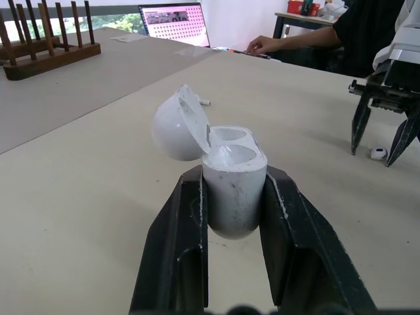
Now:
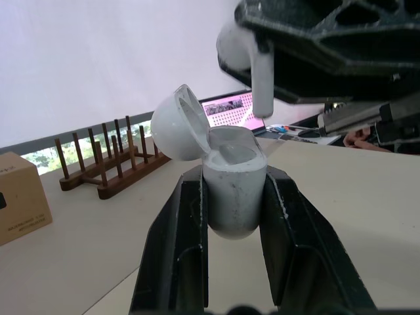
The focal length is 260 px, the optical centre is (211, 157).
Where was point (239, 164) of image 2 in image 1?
moved
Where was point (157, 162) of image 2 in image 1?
[81, 52]
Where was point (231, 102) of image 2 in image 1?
[176, 13]
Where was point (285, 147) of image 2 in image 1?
[222, 56]
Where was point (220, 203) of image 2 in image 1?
on the gripper
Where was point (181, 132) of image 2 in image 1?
moved
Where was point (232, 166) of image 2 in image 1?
moved
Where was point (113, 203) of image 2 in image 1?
[26, 86]
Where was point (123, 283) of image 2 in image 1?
[27, 143]
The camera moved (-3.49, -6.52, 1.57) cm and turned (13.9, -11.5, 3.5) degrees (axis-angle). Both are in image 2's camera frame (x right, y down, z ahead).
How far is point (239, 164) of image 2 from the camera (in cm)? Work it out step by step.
Same point in image 1: it moved, so can't triangulate
Depth by eye: about 7.6 cm
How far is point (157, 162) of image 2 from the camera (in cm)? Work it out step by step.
Same point in image 1: (81, 52)
Lens distortion: small
With the camera's turn undone = (81, 52) rotated by (-13.9, 11.5, -3.5) degrees = (143, 130)
Disparity in y = 130 - 162 = -32 px
Pixels from centre = 130 - 157 = -27 px
Depth = (focal length * move down - pixels from centre * move ahead) / disparity = (260 * (-6.52) - (-27) * 1.57) / (-32) = (-1695.2 - (-42.39)) / (-32) = -1652.81 / (-32) = 51.7 cm
